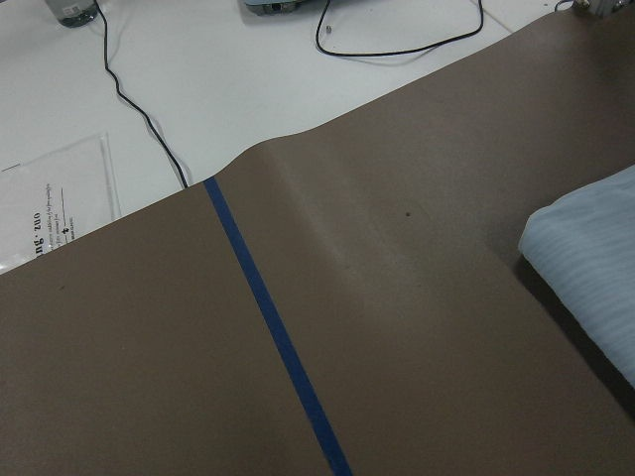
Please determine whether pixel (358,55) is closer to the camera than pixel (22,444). no
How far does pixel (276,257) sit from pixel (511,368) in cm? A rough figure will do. 17 centimeters
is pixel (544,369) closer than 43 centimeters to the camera yes
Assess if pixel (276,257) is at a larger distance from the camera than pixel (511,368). yes
